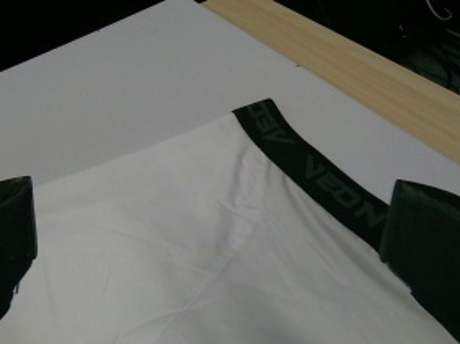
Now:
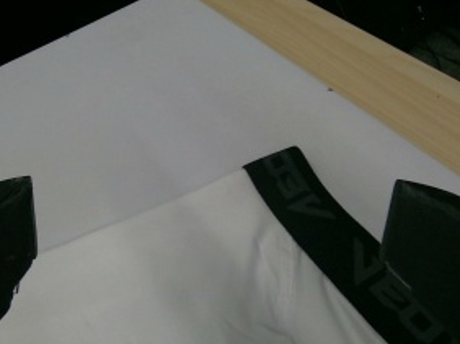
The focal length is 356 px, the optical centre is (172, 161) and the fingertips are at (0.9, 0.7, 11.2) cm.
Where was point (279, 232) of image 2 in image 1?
[257, 151]
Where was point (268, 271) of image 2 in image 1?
[248, 173]
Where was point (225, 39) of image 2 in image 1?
[222, 32]
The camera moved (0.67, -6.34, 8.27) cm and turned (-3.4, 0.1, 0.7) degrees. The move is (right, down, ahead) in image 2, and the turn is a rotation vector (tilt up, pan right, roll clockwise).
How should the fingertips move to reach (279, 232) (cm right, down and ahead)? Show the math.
Same point in image 1: (257, 151)
Lens distortion: small
Corrected for the turn = (257, 151) rotated by (3.4, -0.1, -0.7) degrees = (256, 129)
Shift in y = 129 - 232 = -103 px
Pixels from centre = 129 - 161 = -32 px
Depth = (focal length × move down - pixels from centre × move ahead) / shift = (356 × (-6.34) - (-32) × 8.27) / (-103) = (-2257.04 - (-264.64)) / (-103) = -1992.4 / (-103) = 19.3 cm
Right of the camera = (x - centre x) × depth / focal length = (279 - 172) × 19.3 / 356 = 5.8 cm
Down from the camera = (y - centre y) × depth / focal length = (232 - 161) × 19.3 / 356 = 3.8 cm
Offset = (right, down, depth) - fingertips = (5.8, 3.8, 19.3) - (0.9, 0.7, 11.2) = (4.9, 3.1, 8.1) cm
Would closing now pinch that exact spot? no
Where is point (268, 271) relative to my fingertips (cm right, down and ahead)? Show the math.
Same point in image 1: (248, 173)
Lens distortion: small
Corrected for the turn = (248, 173) rotated by (3.4, -0.1, -0.7) degrees = (247, 151)
Shift in y = 151 - 271 = -120 px
Pixels from centre = 151 - 161 = -10 px
Depth = (focal length × move down - pixels from centre × move ahead) / shift = (356 × (-6.34) - (-10) × 8.27) / (-120) = (-2257.04 - (-82.7)) / (-120) = -2174.34 / (-120) = 18.1 cm
Right of the camera = (x - centre x) × depth / focal length = (268 - 172) × 18.1 / 356 = 4.9 cm
Down from the camera = (y - centre y) × depth / focal length = (271 - 161) × 18.1 / 356 = 5.6 cm
Offset = (right, down, depth) - fingertips = (4.9, 5.6, 18.1) - (0.9, 0.7, 11.2) = (4.0, 4.9, 6.9) cm
Would closing now pinch that exact spot? no
